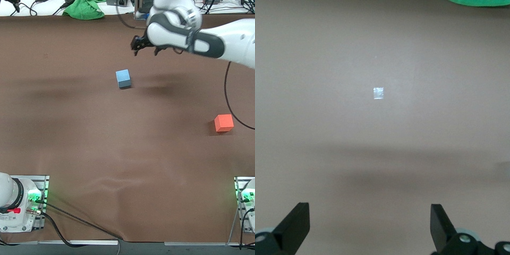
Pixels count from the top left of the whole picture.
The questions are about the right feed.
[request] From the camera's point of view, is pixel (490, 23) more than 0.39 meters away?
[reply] yep
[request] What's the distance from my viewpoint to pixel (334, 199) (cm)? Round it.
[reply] The camera is 57 centimeters from pixel (334, 199).
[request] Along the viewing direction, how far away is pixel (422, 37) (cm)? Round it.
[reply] The depth is 53 centimeters.
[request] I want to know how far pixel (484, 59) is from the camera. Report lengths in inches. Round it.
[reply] I'd say 21 inches.
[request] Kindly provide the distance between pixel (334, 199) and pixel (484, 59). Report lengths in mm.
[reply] 553 millimeters
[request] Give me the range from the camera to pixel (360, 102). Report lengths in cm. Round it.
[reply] About 55 centimeters from the camera.
